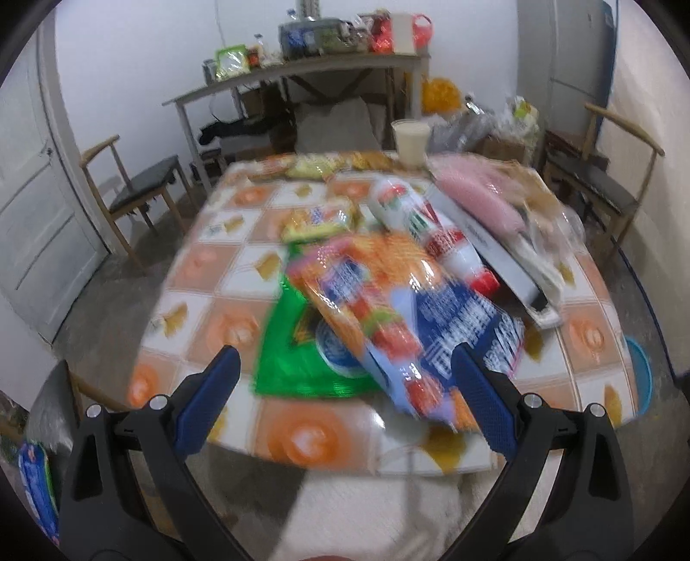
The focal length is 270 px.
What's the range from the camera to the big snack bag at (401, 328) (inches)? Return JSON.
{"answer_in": 7.4}

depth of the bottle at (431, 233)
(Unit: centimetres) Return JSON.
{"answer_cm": 26.7}

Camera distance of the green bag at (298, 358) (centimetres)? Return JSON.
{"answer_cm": 21.6}

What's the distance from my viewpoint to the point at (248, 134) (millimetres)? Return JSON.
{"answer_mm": 1133}

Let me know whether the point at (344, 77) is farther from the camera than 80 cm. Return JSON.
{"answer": true}

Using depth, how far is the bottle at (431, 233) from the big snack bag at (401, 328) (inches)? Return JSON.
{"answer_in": 4.9}

